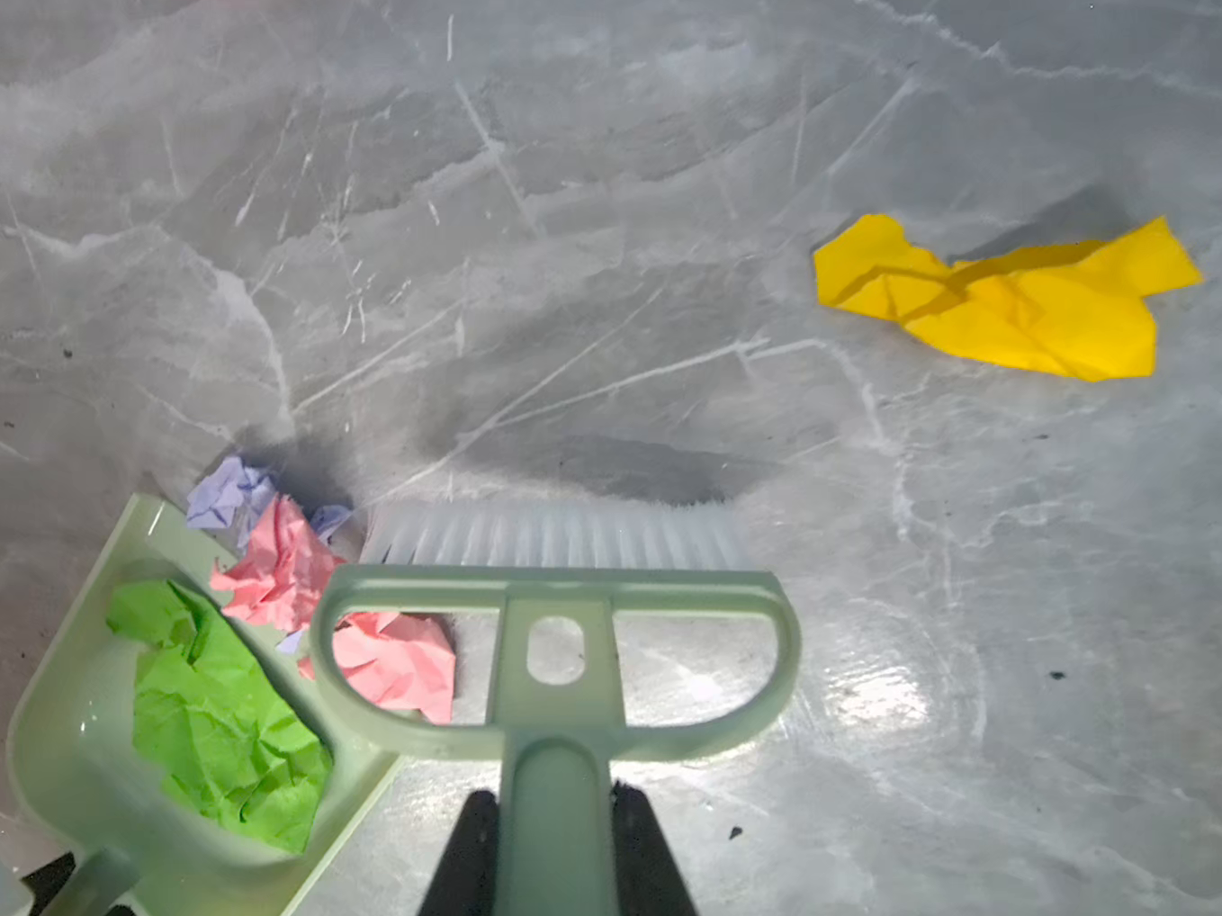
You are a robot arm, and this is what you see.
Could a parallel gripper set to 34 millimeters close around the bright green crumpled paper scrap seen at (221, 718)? No.
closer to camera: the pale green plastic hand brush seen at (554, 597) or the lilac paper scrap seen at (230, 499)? The pale green plastic hand brush.
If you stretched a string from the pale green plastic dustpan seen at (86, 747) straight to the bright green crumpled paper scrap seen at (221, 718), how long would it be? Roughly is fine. Approximately 8 centimeters.
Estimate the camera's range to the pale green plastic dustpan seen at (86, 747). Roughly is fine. Approximately 24 centimeters.
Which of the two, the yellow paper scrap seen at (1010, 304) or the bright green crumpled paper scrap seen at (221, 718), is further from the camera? The bright green crumpled paper scrap.
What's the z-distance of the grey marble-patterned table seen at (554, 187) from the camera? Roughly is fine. Approximately 18 centimeters.
